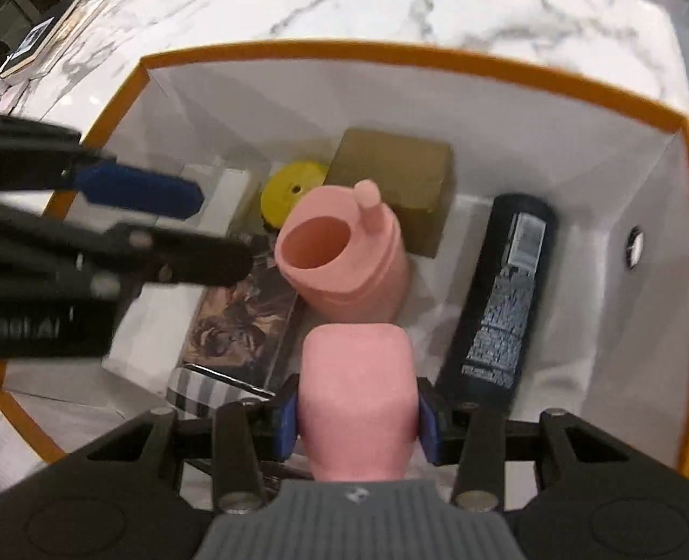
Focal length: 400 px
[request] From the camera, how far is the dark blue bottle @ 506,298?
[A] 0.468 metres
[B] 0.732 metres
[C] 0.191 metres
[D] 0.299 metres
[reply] [C] 0.191 metres
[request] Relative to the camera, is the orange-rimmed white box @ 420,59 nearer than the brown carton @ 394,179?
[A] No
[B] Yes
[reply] [B] Yes
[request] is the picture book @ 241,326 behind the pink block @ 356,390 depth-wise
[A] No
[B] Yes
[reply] [B] Yes
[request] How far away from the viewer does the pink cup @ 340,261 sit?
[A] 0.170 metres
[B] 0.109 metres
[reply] [A] 0.170 metres
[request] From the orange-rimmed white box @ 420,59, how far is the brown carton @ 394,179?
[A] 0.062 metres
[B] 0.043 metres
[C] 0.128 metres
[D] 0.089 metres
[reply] [A] 0.062 metres
